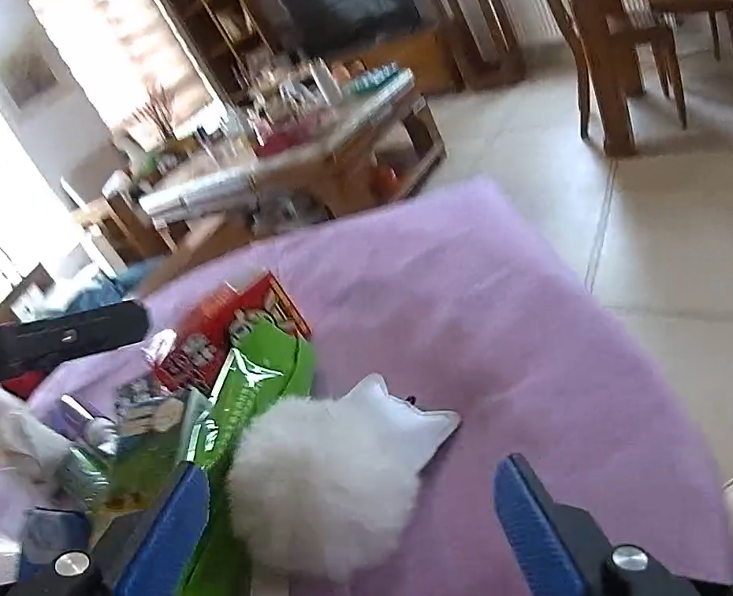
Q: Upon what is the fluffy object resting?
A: The fluffy object is resting on a purple cloth-like surface.
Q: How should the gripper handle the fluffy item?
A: Grasp it gently around its soft body.
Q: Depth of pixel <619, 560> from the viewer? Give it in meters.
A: 0.066
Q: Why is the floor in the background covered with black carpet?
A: The floor is not covered with black carpet; it is made of pale tiles.
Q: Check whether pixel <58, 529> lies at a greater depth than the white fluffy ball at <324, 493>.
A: yep
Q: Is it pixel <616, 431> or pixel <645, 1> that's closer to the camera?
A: pixel <616, 431>
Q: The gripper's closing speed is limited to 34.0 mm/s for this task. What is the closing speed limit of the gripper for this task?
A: 34.0 mm/s
